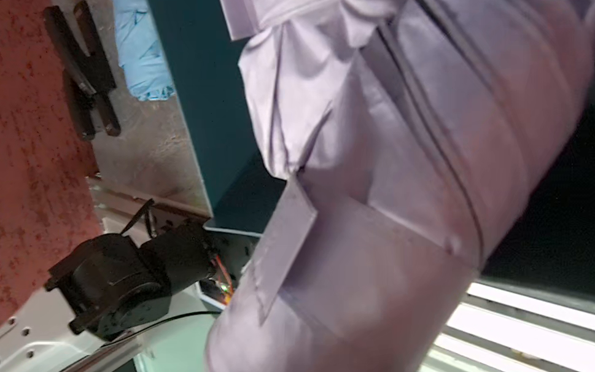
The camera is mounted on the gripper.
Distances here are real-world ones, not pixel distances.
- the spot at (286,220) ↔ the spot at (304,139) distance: 0.043 m.
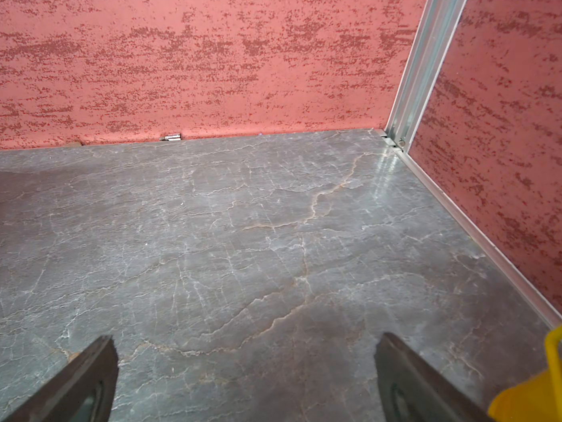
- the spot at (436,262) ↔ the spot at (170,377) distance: 0.246 m.
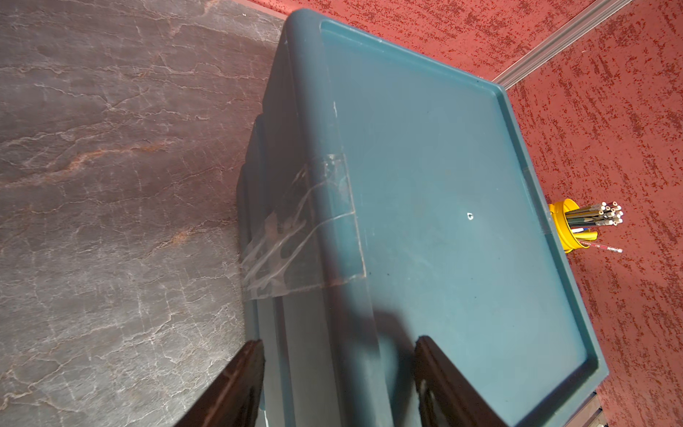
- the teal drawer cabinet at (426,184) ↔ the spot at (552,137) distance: 0.714 m.
